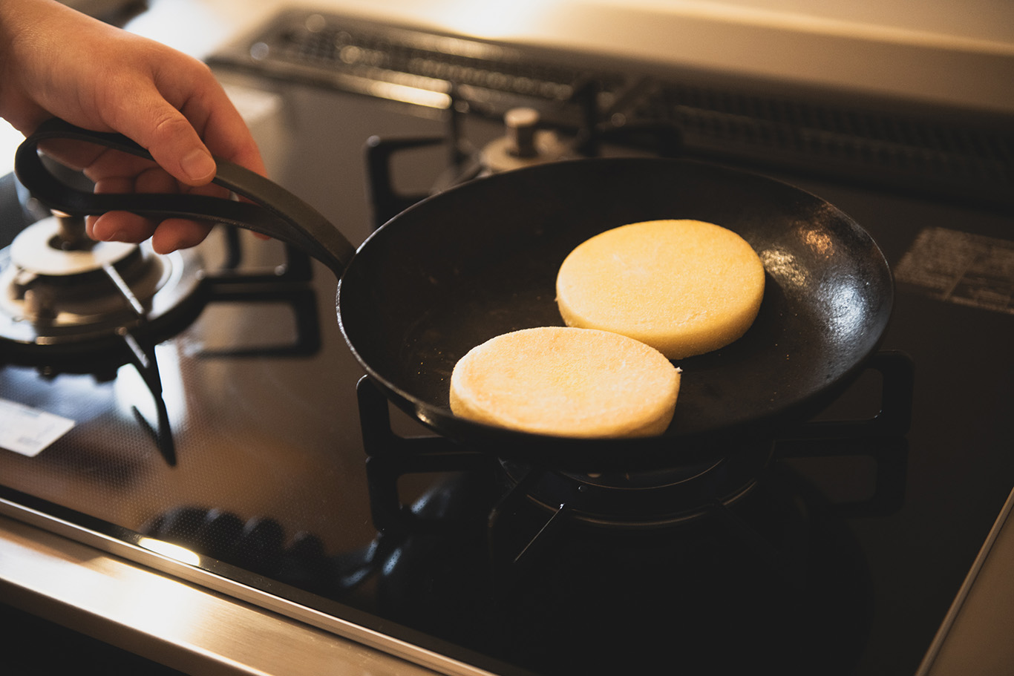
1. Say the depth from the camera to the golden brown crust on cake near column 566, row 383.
46.4cm
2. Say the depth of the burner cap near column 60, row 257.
60.4cm
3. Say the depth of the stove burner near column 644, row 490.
48.0cm
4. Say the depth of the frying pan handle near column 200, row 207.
51.8cm
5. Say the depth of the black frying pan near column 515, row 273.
58.0cm
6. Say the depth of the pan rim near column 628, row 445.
40.9cm
